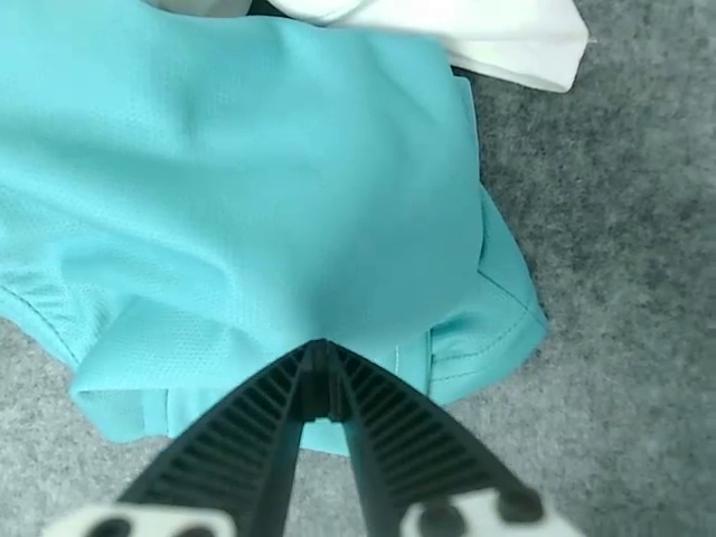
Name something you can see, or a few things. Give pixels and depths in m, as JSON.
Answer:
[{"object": "teal shirt", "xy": [258, 190], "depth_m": 0.124}, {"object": "white shirt", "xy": [493, 39], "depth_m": 0.155}]

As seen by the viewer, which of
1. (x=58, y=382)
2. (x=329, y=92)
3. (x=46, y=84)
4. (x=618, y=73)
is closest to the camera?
(x=46, y=84)

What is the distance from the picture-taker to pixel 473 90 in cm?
16.8

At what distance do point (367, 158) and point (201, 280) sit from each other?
0.172 ft

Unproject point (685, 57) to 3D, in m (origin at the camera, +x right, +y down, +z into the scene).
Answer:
(0.105, -0.067, 0.160)

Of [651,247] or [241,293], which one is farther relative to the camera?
[651,247]

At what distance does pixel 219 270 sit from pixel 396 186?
0.168ft

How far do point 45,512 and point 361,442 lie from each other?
190mm

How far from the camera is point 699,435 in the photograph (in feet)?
0.581

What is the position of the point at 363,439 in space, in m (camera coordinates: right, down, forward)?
(0.001, 0.030, 0.090)

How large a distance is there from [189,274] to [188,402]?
7.4 cm

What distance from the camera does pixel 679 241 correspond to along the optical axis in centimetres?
16.8

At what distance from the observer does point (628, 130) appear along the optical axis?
0.165 metres

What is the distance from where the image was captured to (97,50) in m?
0.114

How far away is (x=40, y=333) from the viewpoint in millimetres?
175

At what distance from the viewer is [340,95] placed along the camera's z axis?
0.134m

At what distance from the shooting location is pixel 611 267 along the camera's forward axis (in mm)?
172

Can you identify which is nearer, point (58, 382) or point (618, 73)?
point (618, 73)
